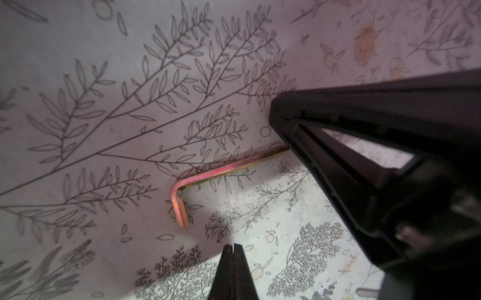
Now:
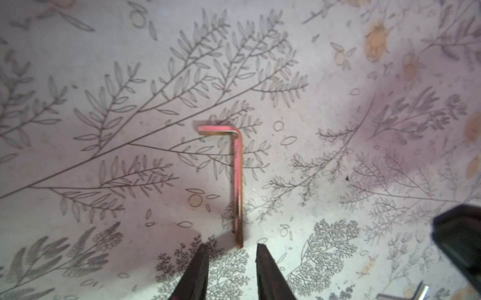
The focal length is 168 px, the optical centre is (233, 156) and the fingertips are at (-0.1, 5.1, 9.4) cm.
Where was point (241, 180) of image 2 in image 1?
[226, 189]
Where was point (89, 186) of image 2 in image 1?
[52, 203]
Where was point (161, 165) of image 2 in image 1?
[137, 176]
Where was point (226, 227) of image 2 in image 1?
[210, 237]
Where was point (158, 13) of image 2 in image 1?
[128, 3]
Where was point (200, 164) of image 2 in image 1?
[181, 174]
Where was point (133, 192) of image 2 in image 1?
[105, 207]
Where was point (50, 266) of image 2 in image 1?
[9, 293]
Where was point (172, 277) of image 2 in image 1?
[153, 292]
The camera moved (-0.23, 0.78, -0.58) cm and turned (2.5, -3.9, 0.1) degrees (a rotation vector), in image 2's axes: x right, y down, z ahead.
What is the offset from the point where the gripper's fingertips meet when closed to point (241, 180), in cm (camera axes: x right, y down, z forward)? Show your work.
In image 1: (226, 189)
Lens distortion: small
Without the rotation = (226, 189) rotated by (-2.5, 3.9, -0.1) degrees = (237, 197)
Disparity in y = 197 - 180 = 17 px
Pixels from centre = 197 - 156 = 41 px
Depth = (focal length · move down - pixels from centre · move ahead) / disparity = (168 · 0.78 - 41 · (-0.58)) / 17 = (131.04 - (-23.78)) / 17 = 154.82 / 17 = 9.1 cm
Right of the camera = (x - centre x) · depth / focal length = (241 - 233) · 9.1 / 168 = 0.4 cm
Down from the camera = (y - centre y) · depth / focal length = (180 - 156) · 9.1 / 168 = 1.3 cm
Offset = (right, down, depth) - fingertips = (0.4, 1.3, 9.1) - (-0.1, 5.1, 9.4) = (0.5, -3.8, -0.3) cm
If I closed now, would that point be between the fingertips? no
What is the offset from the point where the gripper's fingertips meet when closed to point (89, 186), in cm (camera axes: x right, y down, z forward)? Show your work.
In image 1: (52, 203)
Lens distortion: small
Without the rotation = (52, 203) rotated by (-2.5, 3.9, -0.1) degrees = (73, 208)
Disparity in y = 208 - 186 = 22 px
Pixels from centre = 208 - 156 = 52 px
Depth = (focal length · move down - pixels from centre · move ahead) / disparity = (168 · 0.78 - 52 · (-0.58)) / 22 = (131.04 - (-30.16)) / 22 = 161.2 / 22 = 7.3 cm
Right of the camera = (x - centre x) · depth / focal length = (89 - 233) · 7.3 / 168 = -6.3 cm
Down from the camera = (y - centre y) · depth / focal length = (186 - 156) · 7.3 / 168 = 1.3 cm
Offset = (right, down, depth) - fingertips = (-6.3, 1.3, 7.3) - (-0.1, 5.1, 9.4) = (-6.2, -3.8, -2.1) cm
If I closed now, would that point be between the fingertips? no
